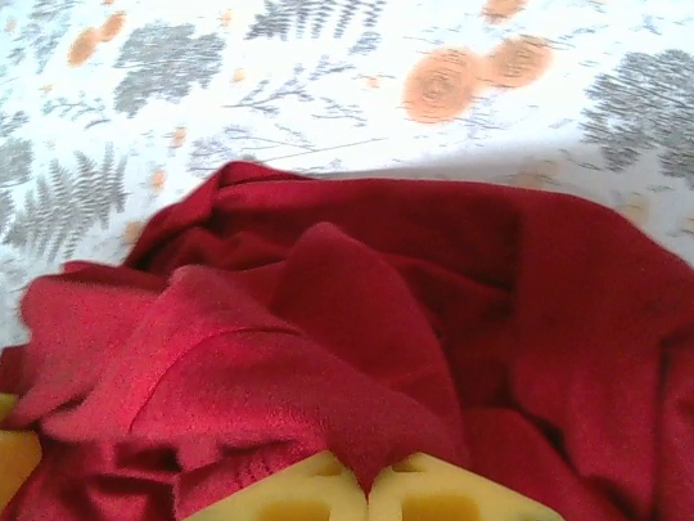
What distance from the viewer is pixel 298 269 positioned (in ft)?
0.604

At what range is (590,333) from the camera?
183 mm

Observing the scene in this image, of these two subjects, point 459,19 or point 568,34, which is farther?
point 459,19

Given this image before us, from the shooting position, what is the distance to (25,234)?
43.7 centimetres

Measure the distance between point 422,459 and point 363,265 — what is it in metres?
0.103

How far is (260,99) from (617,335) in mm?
261

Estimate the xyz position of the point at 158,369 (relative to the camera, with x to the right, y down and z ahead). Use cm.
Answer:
(-4.7, 2.7, 12.5)

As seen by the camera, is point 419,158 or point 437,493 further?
point 419,158

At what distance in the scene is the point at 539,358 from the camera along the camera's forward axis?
19.2cm

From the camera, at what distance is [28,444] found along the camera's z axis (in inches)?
8.88

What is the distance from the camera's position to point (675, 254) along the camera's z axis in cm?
20.0

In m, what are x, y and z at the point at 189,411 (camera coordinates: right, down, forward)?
(-0.036, 0.035, 0.116)

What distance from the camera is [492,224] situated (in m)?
0.218

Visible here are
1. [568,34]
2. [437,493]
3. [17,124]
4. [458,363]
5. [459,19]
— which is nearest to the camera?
[437,493]

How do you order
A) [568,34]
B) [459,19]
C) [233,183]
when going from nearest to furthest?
[568,34] < [459,19] < [233,183]

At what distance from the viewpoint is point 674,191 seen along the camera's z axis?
0.207 metres

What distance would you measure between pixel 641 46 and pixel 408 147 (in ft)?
0.389

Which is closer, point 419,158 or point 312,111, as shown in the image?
point 419,158

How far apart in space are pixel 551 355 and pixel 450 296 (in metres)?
0.053

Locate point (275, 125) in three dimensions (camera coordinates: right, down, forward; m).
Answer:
(-0.046, -0.087, 0.326)

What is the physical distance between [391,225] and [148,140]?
232 mm

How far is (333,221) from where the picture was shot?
10.52 inches

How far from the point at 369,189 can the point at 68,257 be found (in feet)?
0.886
